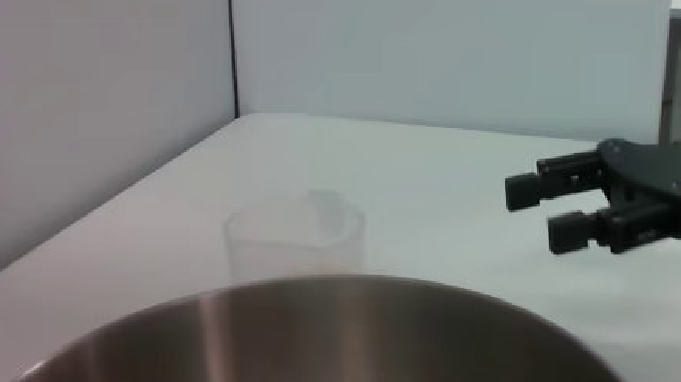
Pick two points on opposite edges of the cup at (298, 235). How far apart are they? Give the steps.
Physical span ≈ 6.9 cm
Edges: (225, 242), (363, 229)
Span in the image = √((363 - 225)² + (242 - 229)²) = 139 px
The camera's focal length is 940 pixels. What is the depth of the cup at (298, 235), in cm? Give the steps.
Distance = focal length × physical span / span in the image = 940 × 6.9 / 139 = 46.7 cm
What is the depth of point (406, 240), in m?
0.640
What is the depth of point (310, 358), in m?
0.390
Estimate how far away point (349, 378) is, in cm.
39.2
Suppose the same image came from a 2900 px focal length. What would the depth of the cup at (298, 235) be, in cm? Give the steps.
Distance = focal length × physical span / span in the image = 2900 × 6.9 / 139 = 144.0 cm
